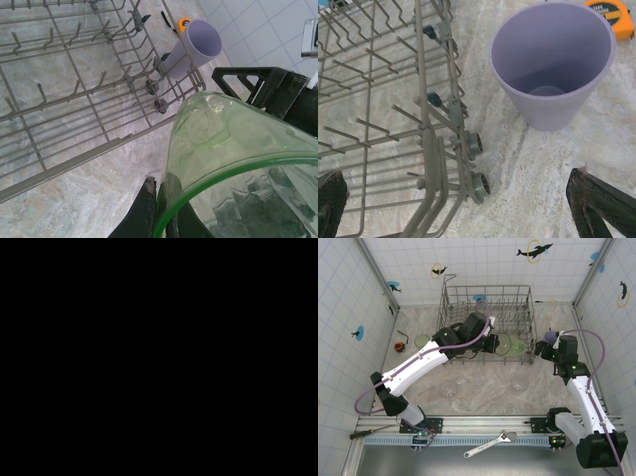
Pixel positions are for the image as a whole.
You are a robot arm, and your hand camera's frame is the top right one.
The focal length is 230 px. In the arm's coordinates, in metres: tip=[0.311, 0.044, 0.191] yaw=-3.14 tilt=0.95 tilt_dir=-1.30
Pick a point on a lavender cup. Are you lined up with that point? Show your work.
Lavender cup: at (551, 68)
Where the gripper would land, going straight down: (514, 197)
Offset right in the image ≈ 0.060 m
Offset up in the image ≈ 0.129 m
Image right, in the arm's axes = (cos(yaw), sin(yaw)) = (cos(-3.14), sin(-3.14)) = (-1.000, -0.002)
Image up, in the arm's axes = (-sin(yaw), cos(yaw)) = (0.002, -1.000)
Move = offset right * image right + offset up * image up = 0.060 * (-1.000, -0.002) + 0.129 * (0.002, -1.000) = (-0.060, -0.129) m
Goal = tip + move = (0.311, 0.044) + (-0.060, -0.129) = (0.251, -0.085) m
Length of the move = sqrt((-0.060)^2 + (-0.129)^2) = 0.142 m
Lined up (within 0.02 m)? 0.142 >= 0.02, so no
